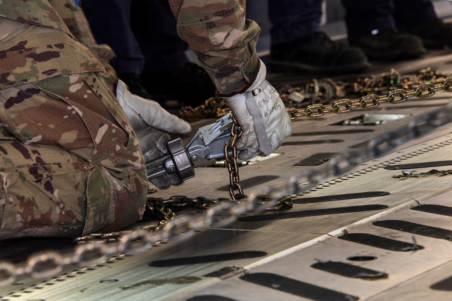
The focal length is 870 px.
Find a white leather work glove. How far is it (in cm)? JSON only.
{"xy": [151, 128], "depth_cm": 148.2}
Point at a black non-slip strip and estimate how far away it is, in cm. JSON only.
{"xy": [314, 212], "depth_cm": 136.5}
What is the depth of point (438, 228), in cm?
124.0
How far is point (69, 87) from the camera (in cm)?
129.7
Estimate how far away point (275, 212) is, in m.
1.395
